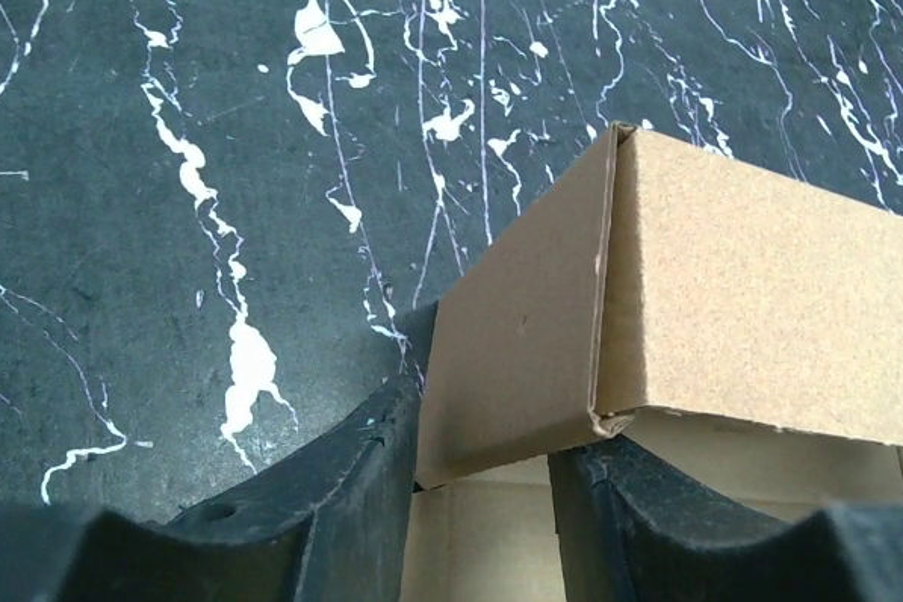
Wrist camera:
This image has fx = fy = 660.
Looking at this frame, how far are the fingertips from the cardboard @ 873,362? A rough figure will do. approximately 79 millimeters
